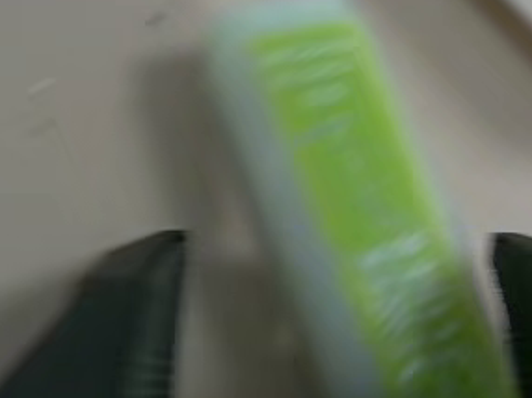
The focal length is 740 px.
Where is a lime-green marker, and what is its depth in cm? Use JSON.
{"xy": [384, 305], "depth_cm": 9.3}
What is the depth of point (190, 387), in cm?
10.0
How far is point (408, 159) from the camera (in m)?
0.103
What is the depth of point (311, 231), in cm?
9.6
